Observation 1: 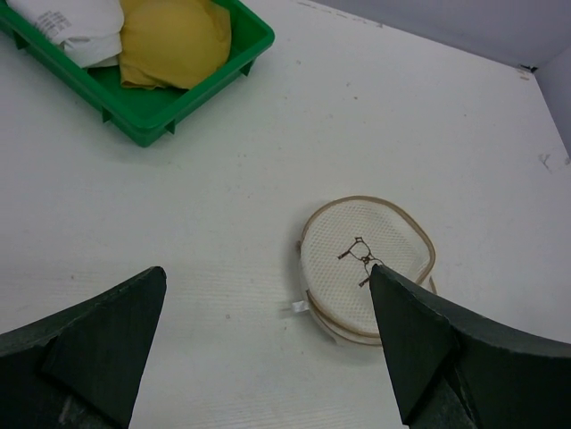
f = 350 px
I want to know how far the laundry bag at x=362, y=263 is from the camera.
15.4 in.
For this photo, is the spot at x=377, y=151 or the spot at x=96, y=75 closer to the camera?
The spot at x=96, y=75.
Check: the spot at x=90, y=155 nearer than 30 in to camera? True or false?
True.
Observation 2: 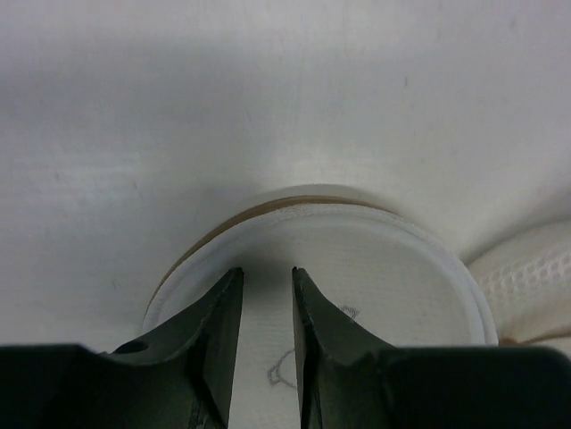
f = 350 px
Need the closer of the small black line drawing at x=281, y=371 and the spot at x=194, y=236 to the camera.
The spot at x=194, y=236.
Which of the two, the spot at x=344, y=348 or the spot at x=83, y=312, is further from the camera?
The spot at x=83, y=312.
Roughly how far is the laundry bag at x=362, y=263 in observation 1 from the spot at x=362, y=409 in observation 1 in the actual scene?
6.3 in.
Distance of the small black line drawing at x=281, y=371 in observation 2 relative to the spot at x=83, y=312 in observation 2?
3.8 in.
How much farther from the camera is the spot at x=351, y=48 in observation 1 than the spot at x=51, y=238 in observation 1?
11.1 in.
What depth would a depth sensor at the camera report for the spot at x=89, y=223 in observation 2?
5.1 in.
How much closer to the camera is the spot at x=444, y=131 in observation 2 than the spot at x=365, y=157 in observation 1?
14.9 in.
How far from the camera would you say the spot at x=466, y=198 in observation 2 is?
6.4 in.
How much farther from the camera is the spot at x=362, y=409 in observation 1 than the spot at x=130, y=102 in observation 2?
10.4 in.
